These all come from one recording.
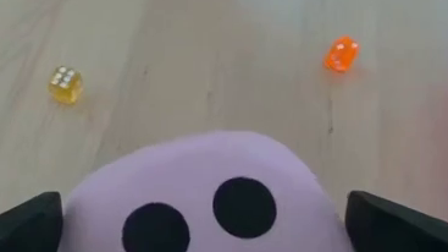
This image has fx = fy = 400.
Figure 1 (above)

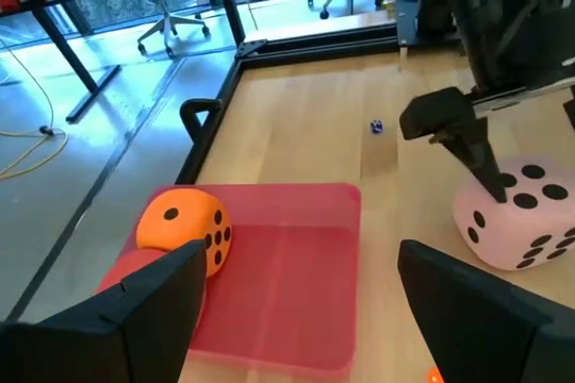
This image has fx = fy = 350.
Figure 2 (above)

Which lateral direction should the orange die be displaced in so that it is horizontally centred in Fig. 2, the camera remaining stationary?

right

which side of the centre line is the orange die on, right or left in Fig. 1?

right

